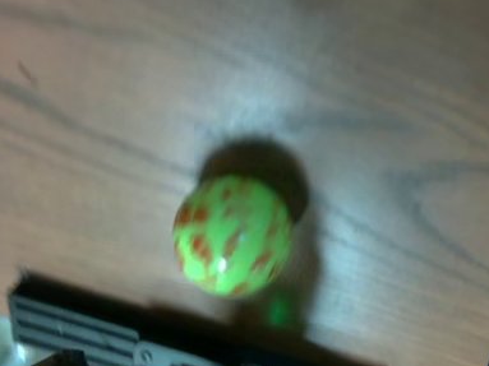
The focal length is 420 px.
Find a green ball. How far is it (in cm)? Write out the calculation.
Pixel: (231, 223)
Edges: (233, 176), (233, 295)
Apparent size = 295 - 176 = 119 px
Physical size: about 6.1 cm
Depth = focal length * physical size / apparent size = 420 * 6.1 / 119 = 21.5 cm
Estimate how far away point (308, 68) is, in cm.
21.3
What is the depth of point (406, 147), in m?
0.230
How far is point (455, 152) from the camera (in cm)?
22.8
